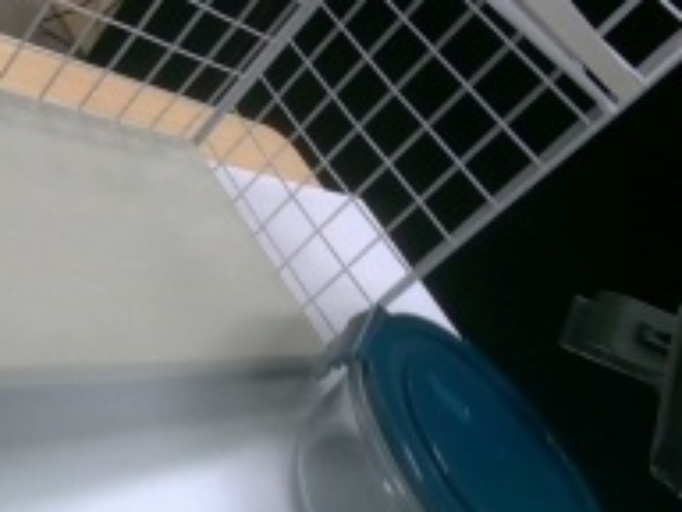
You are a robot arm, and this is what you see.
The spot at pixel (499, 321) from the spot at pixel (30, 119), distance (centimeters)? ~99.1 cm
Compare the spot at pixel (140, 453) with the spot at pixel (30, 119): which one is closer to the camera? the spot at pixel (140, 453)
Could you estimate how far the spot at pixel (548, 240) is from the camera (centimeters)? ~122.0 cm
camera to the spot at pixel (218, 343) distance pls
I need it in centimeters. ~33.1 cm
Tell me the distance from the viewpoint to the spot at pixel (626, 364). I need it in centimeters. ~32.8 cm
